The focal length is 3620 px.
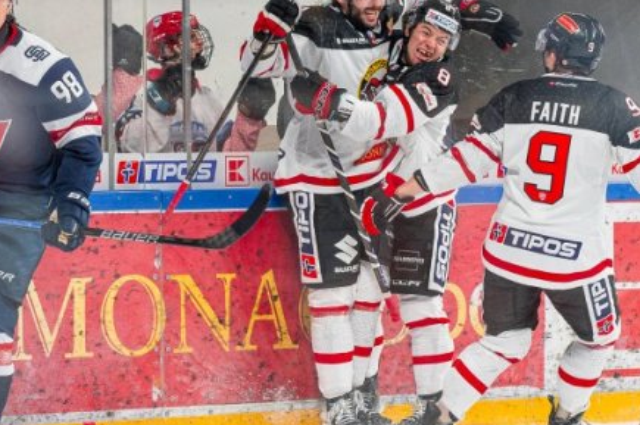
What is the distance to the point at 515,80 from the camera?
10999 millimetres

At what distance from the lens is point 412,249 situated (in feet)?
34.5

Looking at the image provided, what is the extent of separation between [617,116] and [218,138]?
5.40 feet

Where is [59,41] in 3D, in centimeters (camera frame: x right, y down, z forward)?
(-78, -51, 1080)

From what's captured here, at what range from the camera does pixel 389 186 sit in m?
10.7

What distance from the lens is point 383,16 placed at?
35.3 feet

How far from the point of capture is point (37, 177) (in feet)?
30.8

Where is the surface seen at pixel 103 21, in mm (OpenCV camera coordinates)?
(-643, -568, 10773)

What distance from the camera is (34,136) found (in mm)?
9308

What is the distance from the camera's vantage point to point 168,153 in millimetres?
10819

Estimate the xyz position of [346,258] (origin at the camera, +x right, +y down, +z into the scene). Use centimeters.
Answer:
(8, 13, 1050)

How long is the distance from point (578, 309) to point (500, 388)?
4.92 ft

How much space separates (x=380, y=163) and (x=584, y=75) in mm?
940

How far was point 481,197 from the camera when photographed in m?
11.3

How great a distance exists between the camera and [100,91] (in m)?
10.7

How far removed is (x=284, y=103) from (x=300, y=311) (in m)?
0.66

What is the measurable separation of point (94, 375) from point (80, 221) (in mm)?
1278

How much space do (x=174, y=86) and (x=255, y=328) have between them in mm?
802
